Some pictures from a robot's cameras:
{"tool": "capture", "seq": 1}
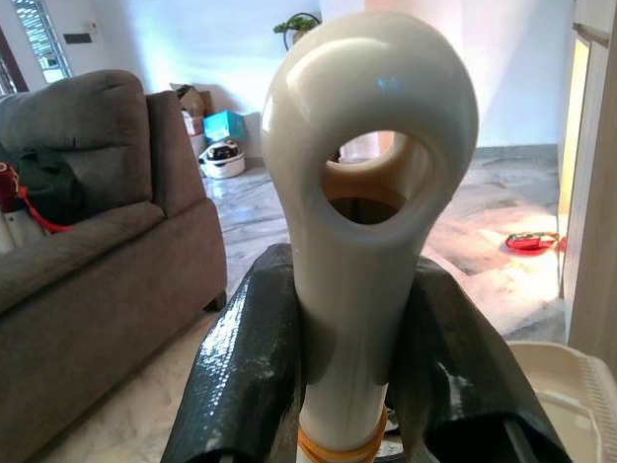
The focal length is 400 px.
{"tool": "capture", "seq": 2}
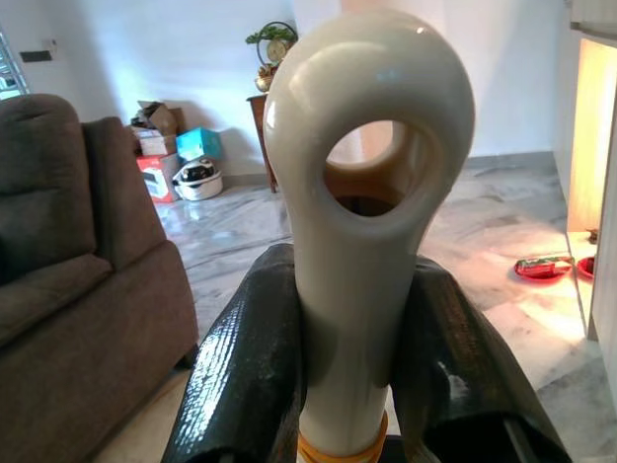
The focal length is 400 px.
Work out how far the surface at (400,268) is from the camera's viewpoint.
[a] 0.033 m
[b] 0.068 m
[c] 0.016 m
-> [b] 0.068 m
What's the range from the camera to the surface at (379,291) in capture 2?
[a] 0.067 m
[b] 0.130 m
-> [a] 0.067 m
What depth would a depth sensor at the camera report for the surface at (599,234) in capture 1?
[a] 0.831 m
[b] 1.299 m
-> [a] 0.831 m
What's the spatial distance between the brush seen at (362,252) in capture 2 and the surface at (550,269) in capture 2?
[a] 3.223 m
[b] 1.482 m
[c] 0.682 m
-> [b] 1.482 m
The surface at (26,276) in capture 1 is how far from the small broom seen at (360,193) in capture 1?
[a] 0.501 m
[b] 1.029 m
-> [b] 1.029 m
